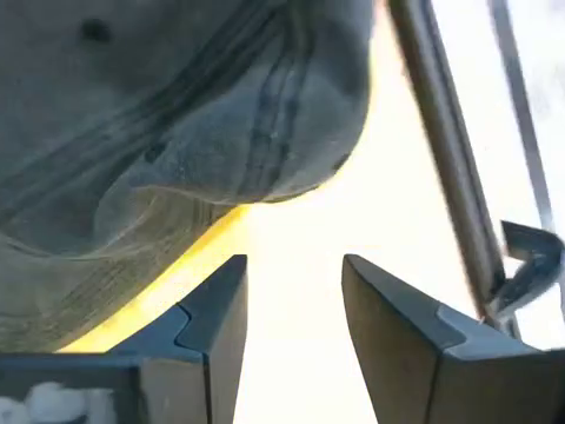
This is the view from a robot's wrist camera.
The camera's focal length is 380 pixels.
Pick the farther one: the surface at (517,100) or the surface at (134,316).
That would be the surface at (517,100).
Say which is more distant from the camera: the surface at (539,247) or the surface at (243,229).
The surface at (539,247) sits farther back.
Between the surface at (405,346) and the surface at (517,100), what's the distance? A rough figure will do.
roughly 171 cm
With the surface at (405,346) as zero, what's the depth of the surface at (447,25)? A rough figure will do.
The surface at (447,25) is 17 cm farther back.
